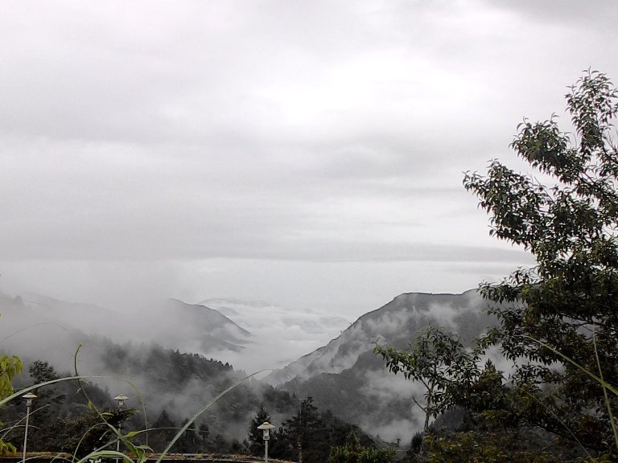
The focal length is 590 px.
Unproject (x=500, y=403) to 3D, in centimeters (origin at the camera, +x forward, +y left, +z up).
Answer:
(571, -187, -168)

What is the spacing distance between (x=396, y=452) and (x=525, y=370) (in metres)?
11.6

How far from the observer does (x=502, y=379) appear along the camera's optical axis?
5950 mm

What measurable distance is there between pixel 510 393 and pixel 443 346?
0.96m

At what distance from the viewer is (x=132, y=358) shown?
181ft

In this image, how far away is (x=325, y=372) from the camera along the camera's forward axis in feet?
188

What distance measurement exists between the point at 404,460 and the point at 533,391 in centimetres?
1323

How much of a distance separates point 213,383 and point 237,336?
12118 millimetres

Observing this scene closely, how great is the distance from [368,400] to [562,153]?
51.5 meters

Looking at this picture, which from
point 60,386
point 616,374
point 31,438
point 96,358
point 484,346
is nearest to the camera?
point 616,374

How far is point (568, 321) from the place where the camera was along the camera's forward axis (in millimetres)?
6305

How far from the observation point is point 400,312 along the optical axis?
4668cm

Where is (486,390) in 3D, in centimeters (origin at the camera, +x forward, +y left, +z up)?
(583, -177, -158)

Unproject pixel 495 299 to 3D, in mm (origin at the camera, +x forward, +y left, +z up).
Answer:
(6083, -1938, -708)

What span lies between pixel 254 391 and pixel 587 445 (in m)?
46.2

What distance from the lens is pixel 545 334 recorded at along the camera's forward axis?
18.4 feet

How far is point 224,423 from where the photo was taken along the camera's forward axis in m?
45.9

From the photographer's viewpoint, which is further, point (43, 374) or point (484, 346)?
point (43, 374)

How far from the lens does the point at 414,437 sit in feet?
79.3

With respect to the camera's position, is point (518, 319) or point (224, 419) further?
point (224, 419)

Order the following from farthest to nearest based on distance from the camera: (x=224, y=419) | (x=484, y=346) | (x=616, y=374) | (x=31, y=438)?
1. (x=224, y=419)
2. (x=31, y=438)
3. (x=484, y=346)
4. (x=616, y=374)

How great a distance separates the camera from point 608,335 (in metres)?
5.32

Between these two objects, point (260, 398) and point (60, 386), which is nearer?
point (60, 386)
